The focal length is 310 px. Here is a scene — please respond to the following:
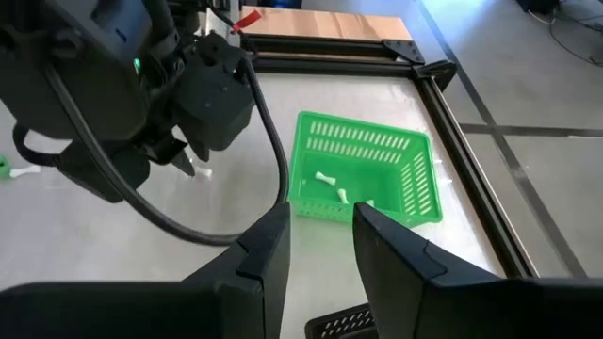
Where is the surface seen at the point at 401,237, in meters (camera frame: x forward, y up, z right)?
(0.078, -0.018, 0.026)

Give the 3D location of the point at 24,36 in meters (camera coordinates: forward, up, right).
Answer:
(0.116, 0.050, -0.105)

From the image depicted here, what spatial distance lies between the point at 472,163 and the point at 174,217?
0.36m

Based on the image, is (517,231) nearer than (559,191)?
Yes

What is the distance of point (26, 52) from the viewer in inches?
4.72

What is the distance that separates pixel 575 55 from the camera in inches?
92.54

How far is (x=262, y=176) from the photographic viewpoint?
35.4cm

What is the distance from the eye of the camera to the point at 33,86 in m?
0.13

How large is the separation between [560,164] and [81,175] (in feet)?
7.02

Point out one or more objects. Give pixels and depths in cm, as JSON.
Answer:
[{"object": "green basket", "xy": [415, 174], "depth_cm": 34.5}]

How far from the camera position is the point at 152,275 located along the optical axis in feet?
0.91

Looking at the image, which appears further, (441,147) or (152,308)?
(441,147)

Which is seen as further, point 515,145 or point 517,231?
point 515,145

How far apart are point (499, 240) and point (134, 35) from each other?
15.33 inches

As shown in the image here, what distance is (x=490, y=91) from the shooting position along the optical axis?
193.1 cm

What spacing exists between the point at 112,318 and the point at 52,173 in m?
0.37

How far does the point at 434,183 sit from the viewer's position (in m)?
0.31

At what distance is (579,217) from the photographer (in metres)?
1.47
